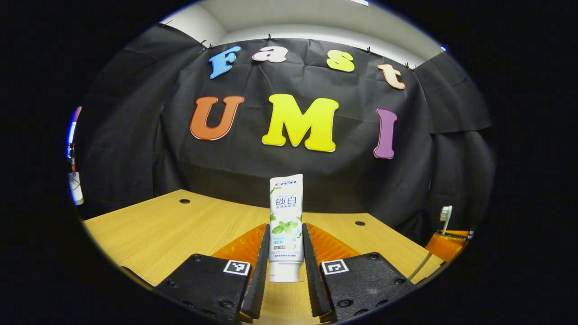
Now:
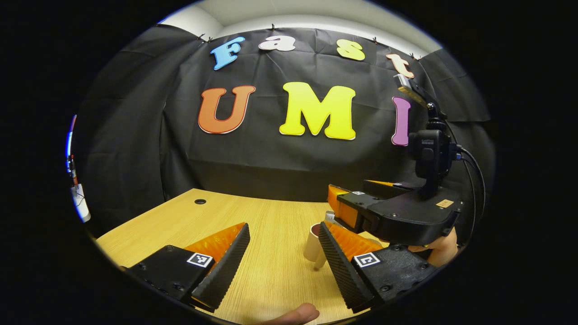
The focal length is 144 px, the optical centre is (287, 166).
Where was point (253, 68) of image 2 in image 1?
[244, 79]
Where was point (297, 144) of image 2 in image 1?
[278, 154]
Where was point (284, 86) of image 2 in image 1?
[270, 98]
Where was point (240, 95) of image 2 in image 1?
[229, 105]
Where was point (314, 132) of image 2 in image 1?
[294, 144]
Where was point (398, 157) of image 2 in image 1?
[382, 170]
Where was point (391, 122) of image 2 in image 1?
[374, 135]
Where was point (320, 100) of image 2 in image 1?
[303, 112]
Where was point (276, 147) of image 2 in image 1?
[258, 156]
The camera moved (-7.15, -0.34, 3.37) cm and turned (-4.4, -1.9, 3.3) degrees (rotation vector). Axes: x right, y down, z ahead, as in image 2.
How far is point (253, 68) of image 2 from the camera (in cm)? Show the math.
In image 1: (244, 79)
Lens distortion: too large to triangulate
Estimated depth ≈ 58.1 cm
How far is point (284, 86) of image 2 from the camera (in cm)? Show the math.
In image 1: (270, 98)
Lens distortion: too large to triangulate
Estimated depth ≈ 57.9 cm
